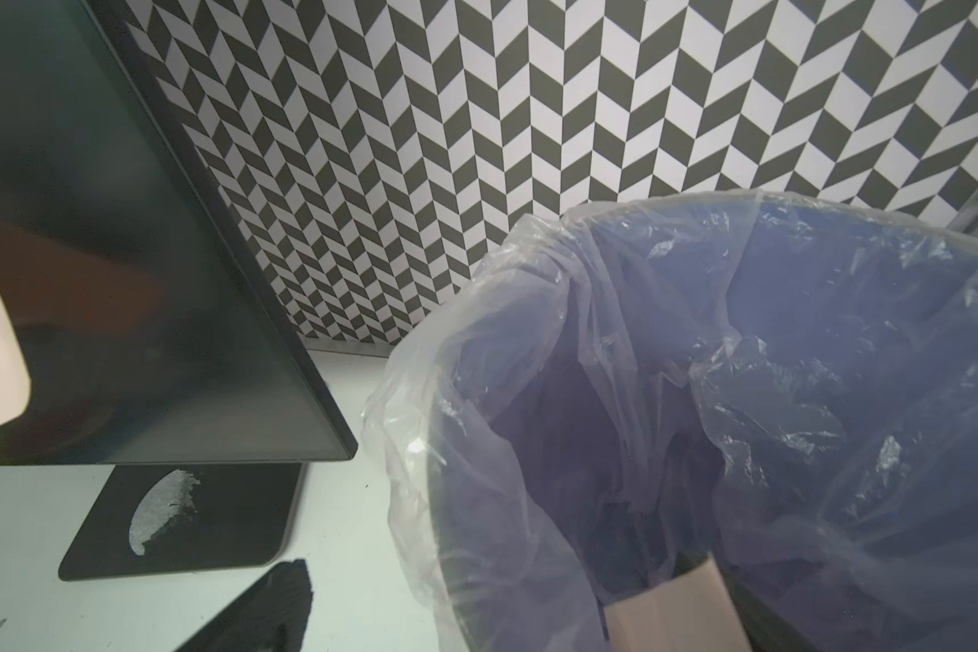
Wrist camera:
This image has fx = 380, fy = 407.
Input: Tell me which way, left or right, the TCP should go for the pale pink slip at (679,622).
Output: right
